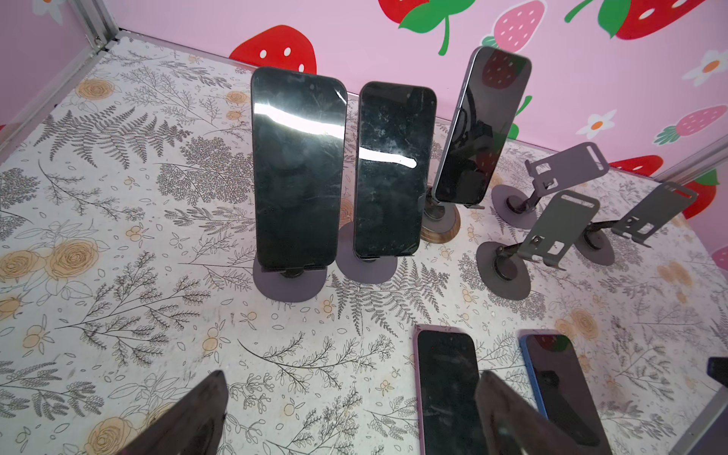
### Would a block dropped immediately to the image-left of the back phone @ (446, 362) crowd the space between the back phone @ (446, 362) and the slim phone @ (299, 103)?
yes

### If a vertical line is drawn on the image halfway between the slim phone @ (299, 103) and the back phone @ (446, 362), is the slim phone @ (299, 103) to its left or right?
left

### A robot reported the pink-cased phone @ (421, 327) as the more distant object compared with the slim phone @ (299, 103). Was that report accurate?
yes

